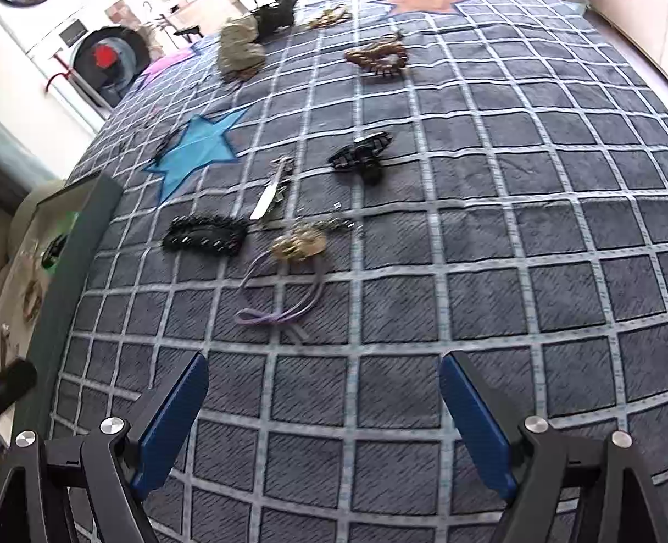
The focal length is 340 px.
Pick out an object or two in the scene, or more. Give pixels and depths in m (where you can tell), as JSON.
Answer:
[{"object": "gold charm", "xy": [302, 240], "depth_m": 0.184}, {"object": "purple hair tie", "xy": [272, 298]}, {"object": "table", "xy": [497, 276], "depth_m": 0.152}]

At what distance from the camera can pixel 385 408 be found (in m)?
0.141

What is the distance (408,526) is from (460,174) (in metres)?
0.187

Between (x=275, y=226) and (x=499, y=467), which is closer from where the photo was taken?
(x=499, y=467)

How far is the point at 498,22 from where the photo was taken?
257mm

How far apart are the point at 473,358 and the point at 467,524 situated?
0.076 m

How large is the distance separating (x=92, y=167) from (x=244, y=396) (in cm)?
43.8

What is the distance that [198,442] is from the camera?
157mm

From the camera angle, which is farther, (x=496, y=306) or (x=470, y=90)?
(x=470, y=90)

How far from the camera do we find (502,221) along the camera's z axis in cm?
16.4

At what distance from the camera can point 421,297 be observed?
0.524ft

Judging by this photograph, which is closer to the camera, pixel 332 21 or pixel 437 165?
pixel 437 165

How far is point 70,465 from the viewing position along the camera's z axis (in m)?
0.052

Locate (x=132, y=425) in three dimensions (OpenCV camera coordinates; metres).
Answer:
(-0.051, 0.040, 0.068)

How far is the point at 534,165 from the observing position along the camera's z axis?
173 mm

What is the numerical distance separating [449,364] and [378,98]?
0.214 metres

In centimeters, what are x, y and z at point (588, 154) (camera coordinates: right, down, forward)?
(16.6, -7.4, 16.3)

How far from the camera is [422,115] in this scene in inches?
8.61
